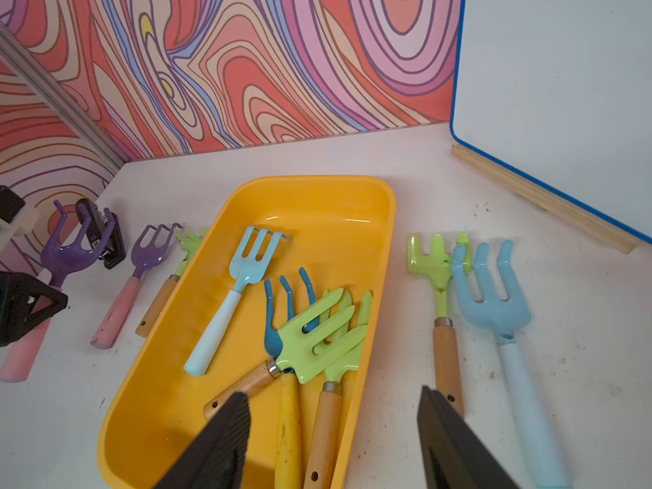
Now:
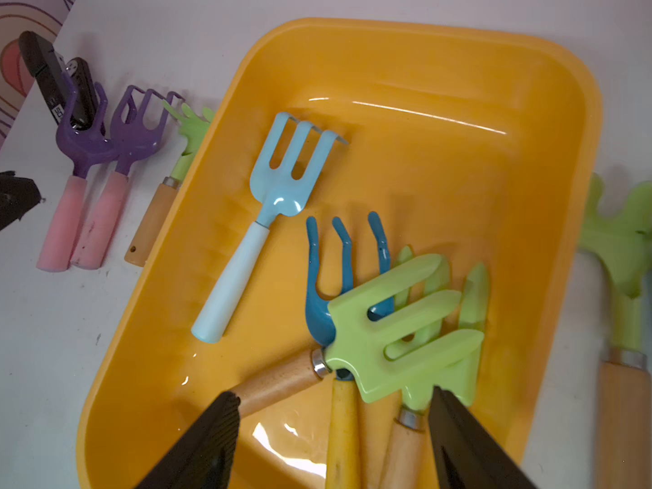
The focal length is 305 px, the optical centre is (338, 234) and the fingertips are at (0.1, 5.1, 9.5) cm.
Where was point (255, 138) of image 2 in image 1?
[233, 242]
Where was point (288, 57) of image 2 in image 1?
[254, 197]
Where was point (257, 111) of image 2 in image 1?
[234, 227]
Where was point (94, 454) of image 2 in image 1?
[110, 449]
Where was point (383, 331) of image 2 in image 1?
[312, 338]
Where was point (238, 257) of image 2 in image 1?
[219, 314]
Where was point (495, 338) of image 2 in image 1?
[375, 327]
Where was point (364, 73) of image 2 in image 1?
[296, 201]
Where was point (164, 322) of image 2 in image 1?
[166, 359]
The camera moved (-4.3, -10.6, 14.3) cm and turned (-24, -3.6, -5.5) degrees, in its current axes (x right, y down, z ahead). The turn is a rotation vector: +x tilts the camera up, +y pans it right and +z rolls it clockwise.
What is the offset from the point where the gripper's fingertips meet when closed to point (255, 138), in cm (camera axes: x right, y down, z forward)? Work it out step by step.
In image 1: (233, 242)
Lens distortion: small, but non-square pixels can throw off triangulation
Estimated depth ≈ 27.9 cm
Right of the camera ≈ -7.6 cm
Down from the camera ≈ -8.1 cm
From the fingertips = (right, down, depth) − fingertips = (-7.6, -8.1, 27.9) − (0.1, 5.1, 9.5) = (-7.7, -13.2, 18.4) cm
Between the fingers? no
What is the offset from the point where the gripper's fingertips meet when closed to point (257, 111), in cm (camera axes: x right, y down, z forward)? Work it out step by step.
In image 1: (234, 227)
Lens distortion: small, but non-square pixels can throw off triangulation
Estimated depth ≈ 27.1 cm
Right of the camera ≈ -7.2 cm
Down from the camera ≈ -10.2 cm
From the fingertips = (right, down, depth) − fingertips = (-7.2, -10.2, 27.1) − (0.1, 5.1, 9.5) = (-7.3, -15.3, 17.6) cm
Between the fingers? no
